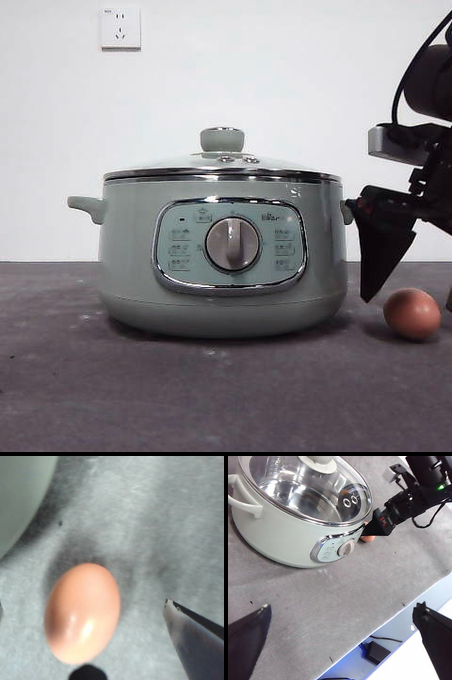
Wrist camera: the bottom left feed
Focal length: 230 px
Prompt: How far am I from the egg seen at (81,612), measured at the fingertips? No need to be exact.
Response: Around 0.01 meters, I'd say.

